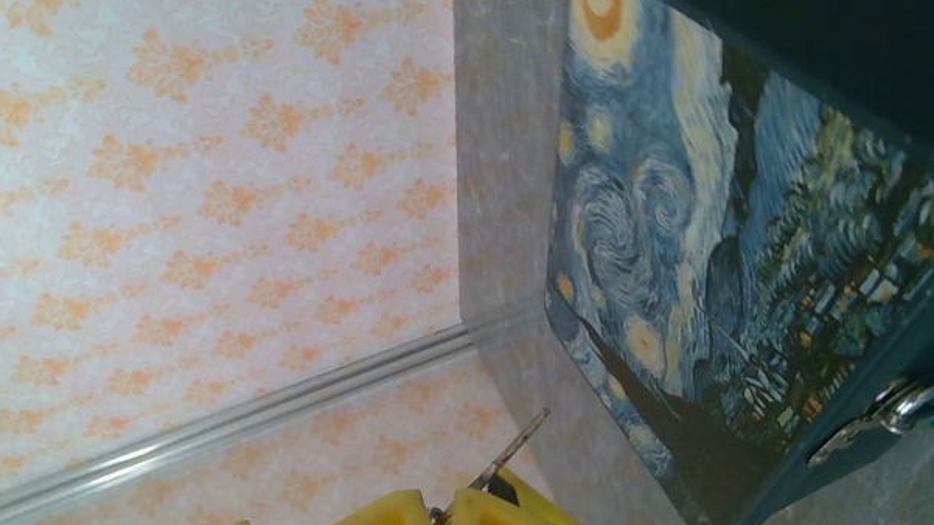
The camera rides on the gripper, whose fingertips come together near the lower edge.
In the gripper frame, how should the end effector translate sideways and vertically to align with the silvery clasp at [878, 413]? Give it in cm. Right 11.4 centimeters, then down 2.6 centimeters.
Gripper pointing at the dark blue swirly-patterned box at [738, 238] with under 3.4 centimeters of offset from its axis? No.
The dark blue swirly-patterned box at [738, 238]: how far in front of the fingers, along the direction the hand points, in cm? 7.3 centimeters.
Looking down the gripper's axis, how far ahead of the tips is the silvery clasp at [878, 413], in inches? 2.4 inches.
